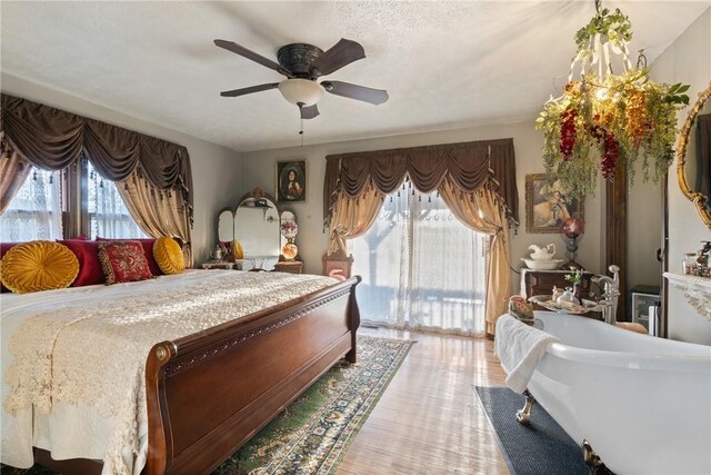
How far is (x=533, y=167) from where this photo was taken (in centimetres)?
382

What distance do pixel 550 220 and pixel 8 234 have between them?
528 cm

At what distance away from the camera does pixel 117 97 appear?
3205 millimetres

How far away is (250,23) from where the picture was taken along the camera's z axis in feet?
6.70

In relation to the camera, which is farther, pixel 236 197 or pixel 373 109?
pixel 236 197

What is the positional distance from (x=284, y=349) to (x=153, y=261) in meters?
2.02

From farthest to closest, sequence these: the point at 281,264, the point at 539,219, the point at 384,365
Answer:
the point at 281,264
the point at 539,219
the point at 384,365

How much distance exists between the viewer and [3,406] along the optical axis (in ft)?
5.27

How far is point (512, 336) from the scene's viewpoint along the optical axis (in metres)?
2.03

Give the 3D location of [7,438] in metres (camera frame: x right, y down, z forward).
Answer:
(-1.72, 0.99, 1.62)

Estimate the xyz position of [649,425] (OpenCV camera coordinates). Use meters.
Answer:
(1.23, 0.78, 1.36)

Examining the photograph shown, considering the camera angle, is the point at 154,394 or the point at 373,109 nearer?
the point at 154,394

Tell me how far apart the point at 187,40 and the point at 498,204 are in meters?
3.48

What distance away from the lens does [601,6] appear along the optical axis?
6.04 feet

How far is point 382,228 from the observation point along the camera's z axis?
4.57 meters

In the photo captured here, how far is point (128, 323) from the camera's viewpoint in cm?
155

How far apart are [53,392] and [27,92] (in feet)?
9.23

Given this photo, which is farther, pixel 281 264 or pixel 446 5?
pixel 281 264

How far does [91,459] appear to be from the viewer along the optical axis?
4.79 feet

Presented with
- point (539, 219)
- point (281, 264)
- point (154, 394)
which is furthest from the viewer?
point (281, 264)

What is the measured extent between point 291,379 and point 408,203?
112 inches

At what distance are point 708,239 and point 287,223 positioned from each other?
4276 mm

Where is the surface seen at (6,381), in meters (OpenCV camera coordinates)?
(-1.71, 0.70, 1.59)
